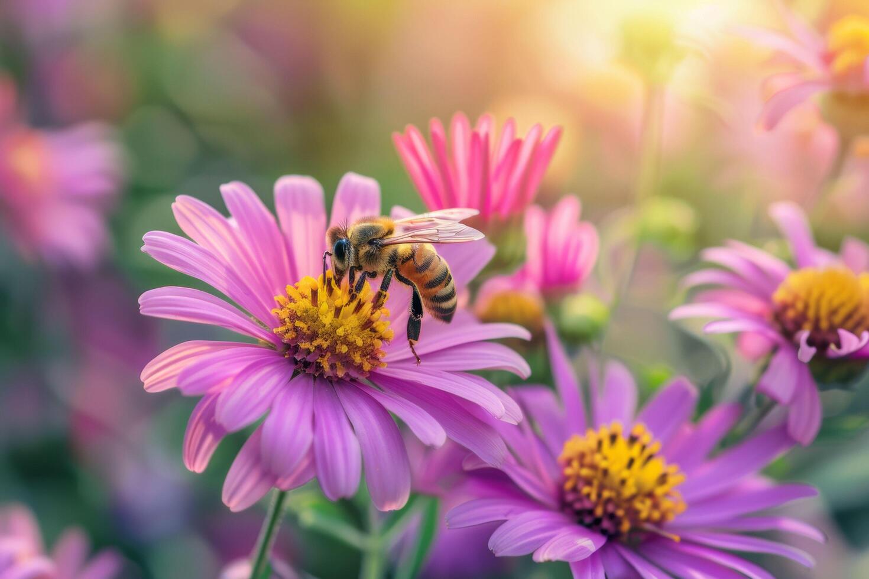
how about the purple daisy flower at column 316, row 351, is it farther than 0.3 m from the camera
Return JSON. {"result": false}
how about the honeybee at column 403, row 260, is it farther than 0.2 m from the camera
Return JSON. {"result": false}
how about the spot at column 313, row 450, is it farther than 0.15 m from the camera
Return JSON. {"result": false}
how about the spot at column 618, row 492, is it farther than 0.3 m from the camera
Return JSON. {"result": false}
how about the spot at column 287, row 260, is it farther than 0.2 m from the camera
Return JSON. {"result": false}
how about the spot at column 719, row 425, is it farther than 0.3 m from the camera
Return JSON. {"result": false}
